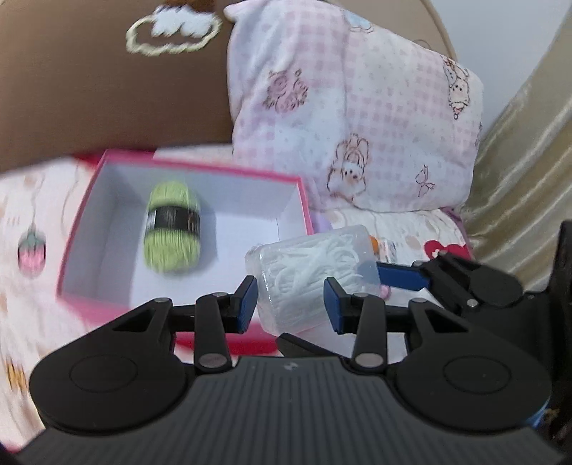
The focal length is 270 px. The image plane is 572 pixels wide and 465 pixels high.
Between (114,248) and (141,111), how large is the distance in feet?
0.706

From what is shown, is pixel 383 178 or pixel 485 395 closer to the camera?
pixel 485 395

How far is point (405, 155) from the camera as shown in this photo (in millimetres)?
502

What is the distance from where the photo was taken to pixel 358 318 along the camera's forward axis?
0.101m

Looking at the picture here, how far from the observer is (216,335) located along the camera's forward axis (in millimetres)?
74

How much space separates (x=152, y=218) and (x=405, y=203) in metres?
0.501

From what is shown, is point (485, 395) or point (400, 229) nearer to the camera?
point (485, 395)

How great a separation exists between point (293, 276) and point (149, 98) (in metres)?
0.367

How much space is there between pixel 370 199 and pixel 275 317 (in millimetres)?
418

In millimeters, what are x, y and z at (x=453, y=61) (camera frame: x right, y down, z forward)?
(381, -376, 454)

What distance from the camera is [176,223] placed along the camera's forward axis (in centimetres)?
31.1

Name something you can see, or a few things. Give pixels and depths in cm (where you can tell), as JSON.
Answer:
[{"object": "patterned sheet", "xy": [32, 200]}, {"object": "pink box", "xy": [200, 168], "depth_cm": 33.0}, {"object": "brown cushion", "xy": [107, 93], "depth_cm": 31.1}, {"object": "pink checked pillow", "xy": [358, 118], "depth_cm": 43.9}]

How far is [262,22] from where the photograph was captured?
1.049 feet

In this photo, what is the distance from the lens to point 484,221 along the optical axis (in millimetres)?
847

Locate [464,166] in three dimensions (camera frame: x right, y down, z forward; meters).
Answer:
(0.445, -0.144, 0.569)

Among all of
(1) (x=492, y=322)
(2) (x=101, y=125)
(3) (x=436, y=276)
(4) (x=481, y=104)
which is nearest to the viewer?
(1) (x=492, y=322)

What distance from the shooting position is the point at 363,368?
0.058 metres

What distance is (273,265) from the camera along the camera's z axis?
16.1cm
